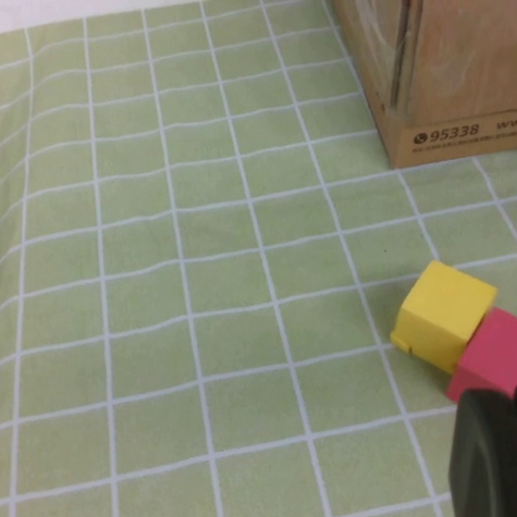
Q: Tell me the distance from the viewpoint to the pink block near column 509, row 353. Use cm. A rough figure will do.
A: 30 centimeters
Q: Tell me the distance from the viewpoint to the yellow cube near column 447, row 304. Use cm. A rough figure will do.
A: 32 centimeters
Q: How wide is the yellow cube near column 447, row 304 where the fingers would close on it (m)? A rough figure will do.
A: 0.04 meters
